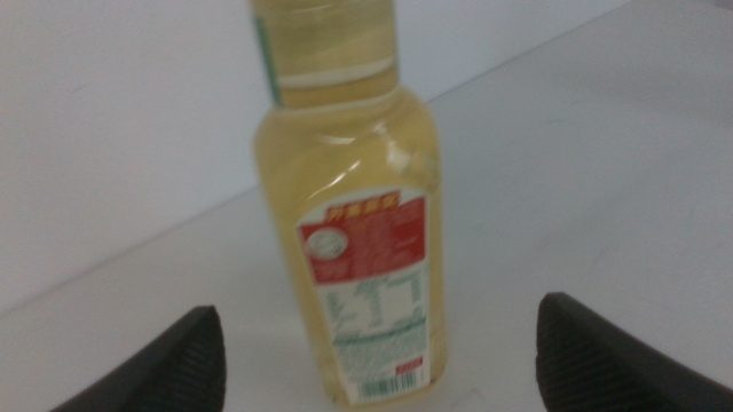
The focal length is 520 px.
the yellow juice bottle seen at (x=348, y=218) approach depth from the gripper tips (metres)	0.044
